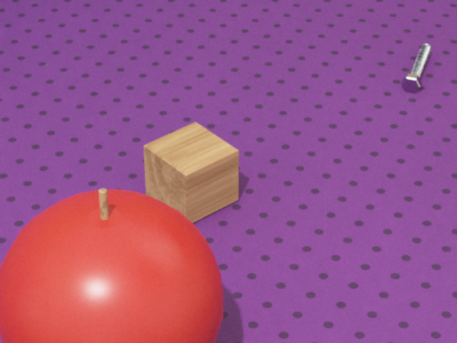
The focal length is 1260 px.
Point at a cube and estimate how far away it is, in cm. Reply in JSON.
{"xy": [192, 171], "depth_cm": 47.5}
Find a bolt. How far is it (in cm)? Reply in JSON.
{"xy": [416, 71], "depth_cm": 57.3}
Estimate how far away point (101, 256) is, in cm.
37.3
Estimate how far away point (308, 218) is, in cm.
49.4
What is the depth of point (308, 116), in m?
0.553
